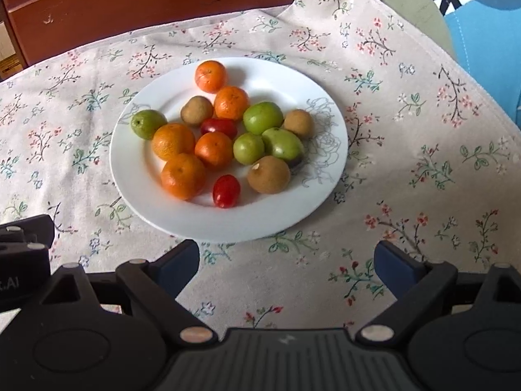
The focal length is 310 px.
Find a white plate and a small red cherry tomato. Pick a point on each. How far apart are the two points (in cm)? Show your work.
White plate: at (259, 215), depth ≈ 21.4 cm
Small red cherry tomato: at (227, 187), depth ≈ 21.4 cm
Offset in the image plane ≈ 3.0 cm
Depth offset = 21.4 - 21.4 = 0.0 cm
Distance = sqrt(offset in the image plane^2 + depth offset^2) = sqrt(3.0^2 + 0.0^2) = 3.0 cm
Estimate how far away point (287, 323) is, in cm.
18.0
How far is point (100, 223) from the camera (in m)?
0.209
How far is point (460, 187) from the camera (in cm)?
24.0
